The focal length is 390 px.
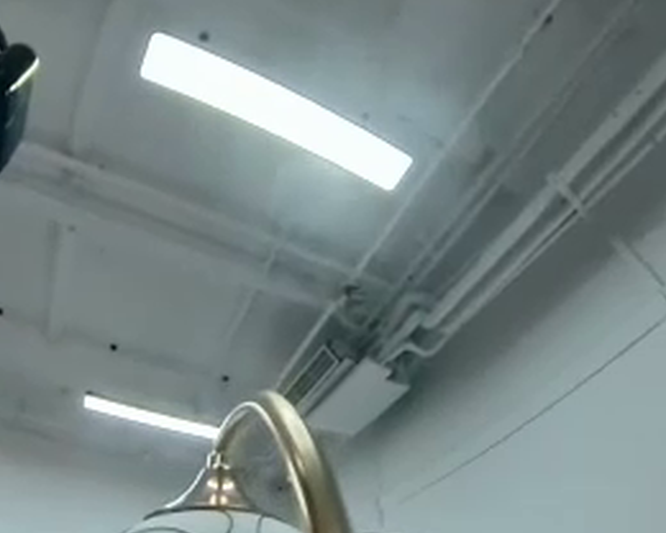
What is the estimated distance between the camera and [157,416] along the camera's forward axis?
2.830 meters

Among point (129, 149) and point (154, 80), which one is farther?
point (129, 149)

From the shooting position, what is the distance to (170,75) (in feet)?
4.780

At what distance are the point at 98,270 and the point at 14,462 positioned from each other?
236.6 centimetres

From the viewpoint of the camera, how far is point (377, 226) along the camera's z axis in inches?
110.40

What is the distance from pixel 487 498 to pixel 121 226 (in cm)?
291.6

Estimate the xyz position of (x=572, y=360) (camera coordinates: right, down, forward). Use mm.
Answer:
(1336, 484, 1865)

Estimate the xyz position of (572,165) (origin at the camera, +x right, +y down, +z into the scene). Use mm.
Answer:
(1131, -522, 1665)

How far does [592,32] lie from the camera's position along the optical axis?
6.699ft

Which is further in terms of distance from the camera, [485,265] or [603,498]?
[485,265]

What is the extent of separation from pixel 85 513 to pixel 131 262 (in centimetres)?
263.7

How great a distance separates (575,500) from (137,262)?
3208 millimetres

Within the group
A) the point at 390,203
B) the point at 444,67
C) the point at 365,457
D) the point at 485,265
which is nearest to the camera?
the point at 485,265

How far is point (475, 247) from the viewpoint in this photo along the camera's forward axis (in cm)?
279.1

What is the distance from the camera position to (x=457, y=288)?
2130 millimetres

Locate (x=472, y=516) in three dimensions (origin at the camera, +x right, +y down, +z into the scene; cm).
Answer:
(86.7, 153.1, 196.7)

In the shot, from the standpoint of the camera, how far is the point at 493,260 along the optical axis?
77.63 inches

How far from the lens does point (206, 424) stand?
3.030m

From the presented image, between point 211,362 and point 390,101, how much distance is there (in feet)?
8.613

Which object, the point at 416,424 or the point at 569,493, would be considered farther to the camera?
the point at 416,424

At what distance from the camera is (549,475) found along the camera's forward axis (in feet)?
5.480

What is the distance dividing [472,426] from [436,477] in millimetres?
475

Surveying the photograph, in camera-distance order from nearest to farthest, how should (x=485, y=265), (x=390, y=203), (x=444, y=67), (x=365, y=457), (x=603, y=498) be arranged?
(x=603, y=498) < (x=485, y=265) < (x=444, y=67) < (x=390, y=203) < (x=365, y=457)
